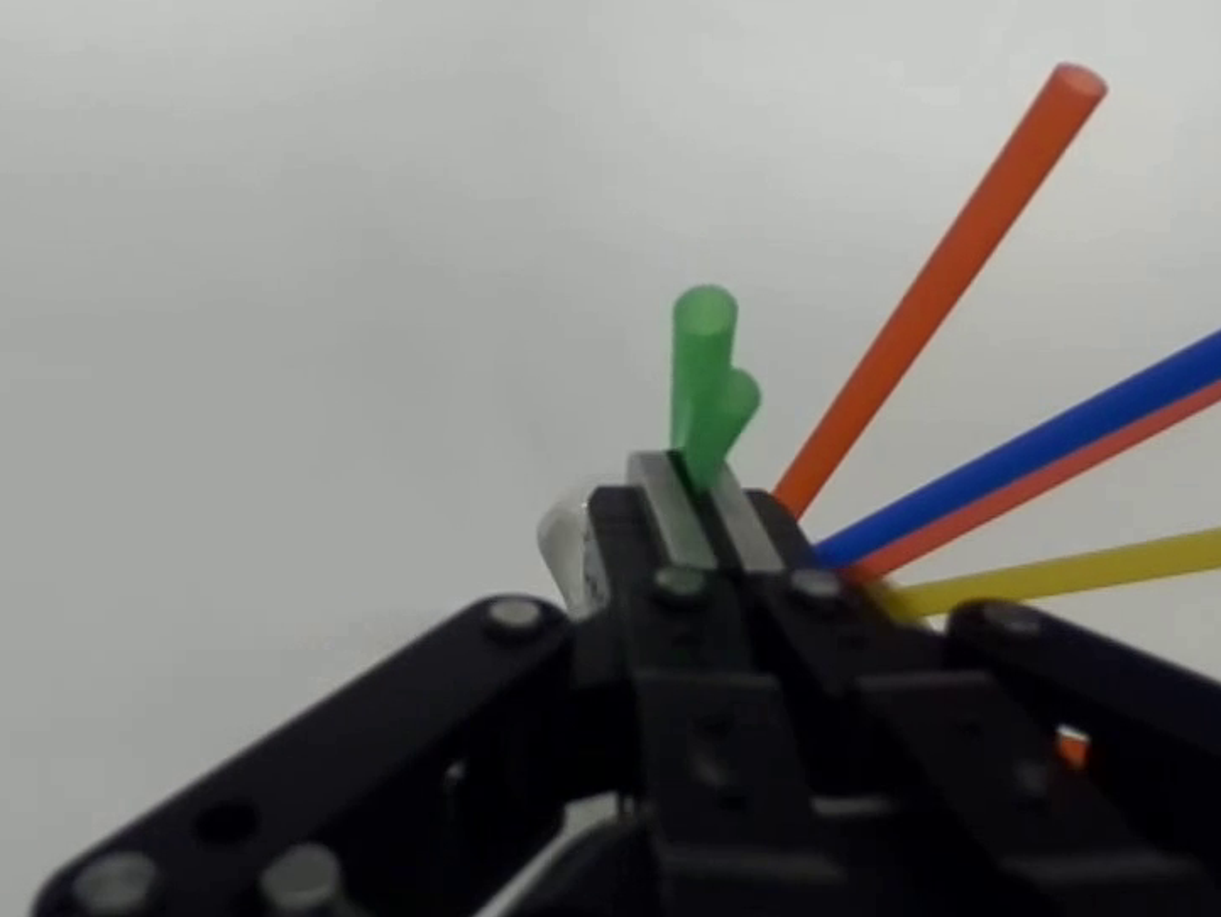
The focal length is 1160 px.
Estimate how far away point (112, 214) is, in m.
0.354
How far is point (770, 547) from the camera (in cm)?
14.3
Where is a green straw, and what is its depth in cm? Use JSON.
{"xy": [721, 411], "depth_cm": 15.8}
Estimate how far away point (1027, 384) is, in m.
0.431
